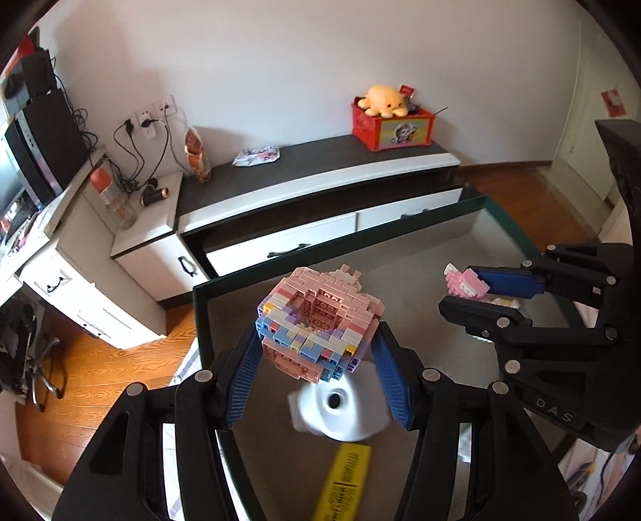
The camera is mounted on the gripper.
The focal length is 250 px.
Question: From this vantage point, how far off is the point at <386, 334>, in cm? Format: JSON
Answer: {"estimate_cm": 10.2}

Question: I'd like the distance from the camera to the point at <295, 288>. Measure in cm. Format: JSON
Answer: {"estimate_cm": 11.1}

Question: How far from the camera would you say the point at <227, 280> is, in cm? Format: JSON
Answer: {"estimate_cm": 16.1}

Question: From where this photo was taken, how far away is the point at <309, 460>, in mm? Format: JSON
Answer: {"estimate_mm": 129}

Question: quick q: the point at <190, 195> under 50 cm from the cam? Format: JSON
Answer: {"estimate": false}

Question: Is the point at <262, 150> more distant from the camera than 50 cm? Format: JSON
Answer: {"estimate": true}

